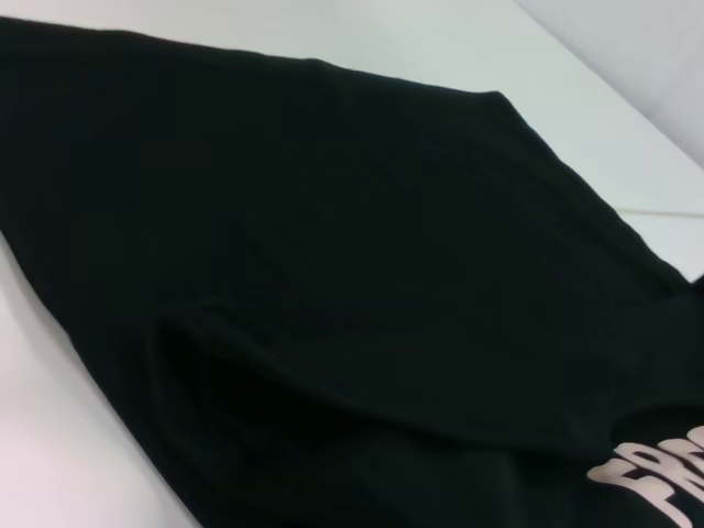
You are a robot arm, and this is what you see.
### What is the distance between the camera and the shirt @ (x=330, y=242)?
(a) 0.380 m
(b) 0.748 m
a

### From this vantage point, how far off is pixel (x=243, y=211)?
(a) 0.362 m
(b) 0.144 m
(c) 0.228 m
a

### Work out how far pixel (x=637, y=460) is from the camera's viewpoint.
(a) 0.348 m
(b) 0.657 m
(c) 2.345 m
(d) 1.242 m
a

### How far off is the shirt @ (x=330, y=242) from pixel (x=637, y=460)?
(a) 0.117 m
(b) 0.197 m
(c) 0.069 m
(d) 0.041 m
b

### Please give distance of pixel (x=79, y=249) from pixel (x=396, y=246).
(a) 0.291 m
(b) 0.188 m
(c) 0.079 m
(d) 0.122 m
b

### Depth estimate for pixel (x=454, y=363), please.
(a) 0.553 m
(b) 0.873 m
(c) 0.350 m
c

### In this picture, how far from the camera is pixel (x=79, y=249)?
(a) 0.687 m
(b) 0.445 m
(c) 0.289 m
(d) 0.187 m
c

